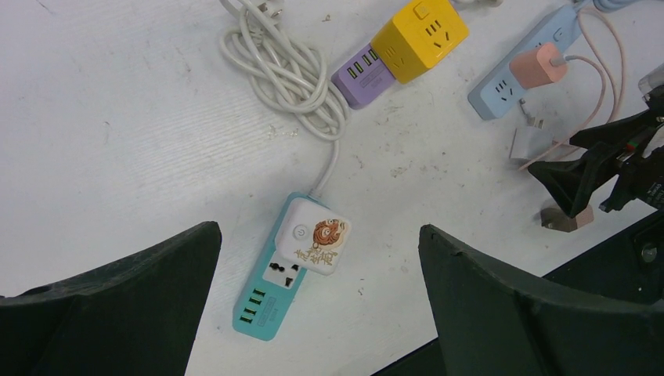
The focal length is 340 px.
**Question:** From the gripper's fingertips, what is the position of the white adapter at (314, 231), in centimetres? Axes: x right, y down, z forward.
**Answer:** [-0.9, 1.8, 15.2]

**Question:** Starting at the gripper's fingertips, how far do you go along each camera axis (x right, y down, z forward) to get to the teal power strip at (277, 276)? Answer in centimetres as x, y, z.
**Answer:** [-5.0, 7.2, 20.9]

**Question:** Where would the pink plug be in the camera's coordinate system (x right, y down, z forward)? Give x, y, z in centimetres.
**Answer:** [23.0, -13.8, 37.1]

